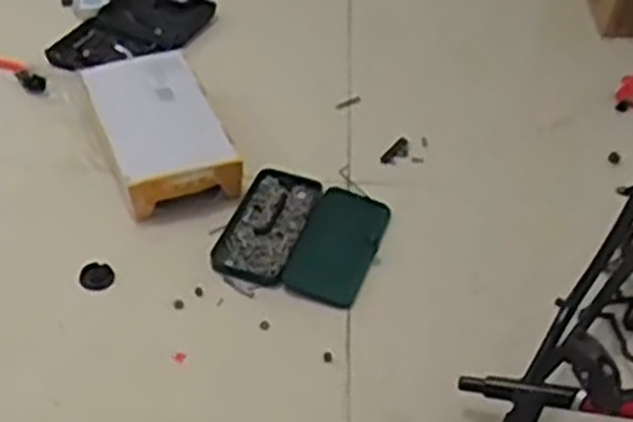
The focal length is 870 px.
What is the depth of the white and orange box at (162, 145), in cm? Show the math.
Opposite edges: (80, 72), (241, 192)
Physical size ≈ 35.2 cm
Size in pixels = sqrt((241 - 80)^2 + (192 - 72)^2) = 201 px
Distance = focal length * physical size / size in pixels = 870 * 35.2 / 201 = 152.4 cm
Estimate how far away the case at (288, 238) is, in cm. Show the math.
Opposite edges: (231, 217), (373, 259)
Physical size ≈ 24.8 cm
Size in pixels = sqrt((373 - 231)^2 + (259 - 217)^2) = 148 px
Distance = focal length * physical size / size in pixels = 870 * 24.8 / 148 = 145.8 cm
